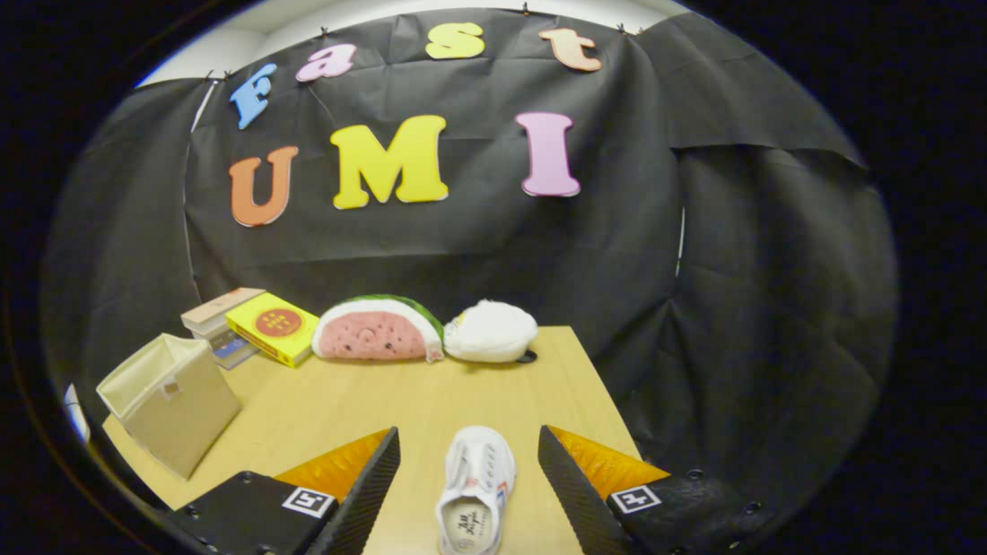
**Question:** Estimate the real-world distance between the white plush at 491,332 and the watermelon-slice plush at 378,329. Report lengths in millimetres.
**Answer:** 232 mm

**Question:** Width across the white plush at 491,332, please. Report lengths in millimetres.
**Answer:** 193 mm

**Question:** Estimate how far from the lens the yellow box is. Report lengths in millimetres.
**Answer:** 583 mm

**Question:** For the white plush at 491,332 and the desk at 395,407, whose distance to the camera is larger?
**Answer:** the white plush

